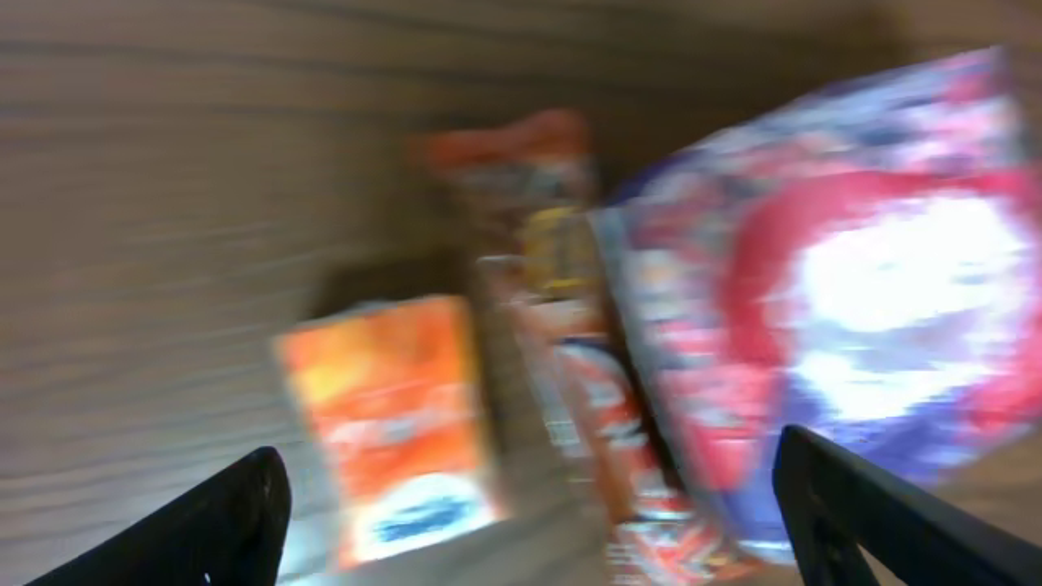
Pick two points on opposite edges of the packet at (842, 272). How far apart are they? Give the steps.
Actual size ≈ 12.2 cm
Edges: (777, 112), (928, 482)
Size in the image = √((928 − 777)² + (482 − 112)²) = 400 px
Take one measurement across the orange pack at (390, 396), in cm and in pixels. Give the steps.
Actual size ≈ 6.8 cm
Edges: (366, 310), (433, 542)
Size in the image = √((433 − 366)² + (542 − 310)²) = 241 px
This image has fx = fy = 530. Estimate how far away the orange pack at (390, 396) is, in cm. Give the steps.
Distance = focal length × actual size / size in the image = 530 × 6.8 / 241 = 15.0 cm
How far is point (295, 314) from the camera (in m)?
0.172
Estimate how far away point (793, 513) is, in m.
0.088
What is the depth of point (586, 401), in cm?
16.2
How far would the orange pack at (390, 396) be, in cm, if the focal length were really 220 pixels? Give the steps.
Distance = focal length × actual size / size in the image = 220 × 6.8 / 241 = 6.2 cm
